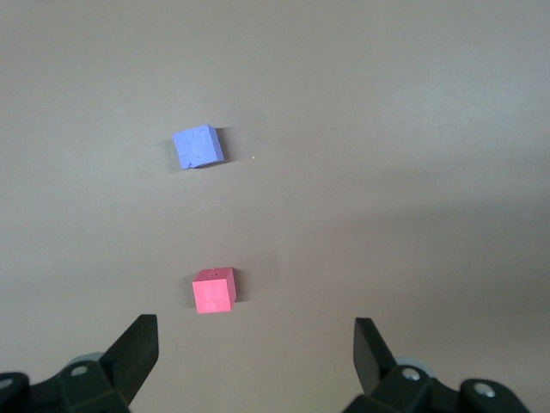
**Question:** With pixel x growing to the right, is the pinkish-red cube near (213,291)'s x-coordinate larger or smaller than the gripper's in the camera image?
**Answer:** smaller

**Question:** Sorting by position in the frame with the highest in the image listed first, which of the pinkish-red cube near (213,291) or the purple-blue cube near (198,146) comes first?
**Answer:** the purple-blue cube

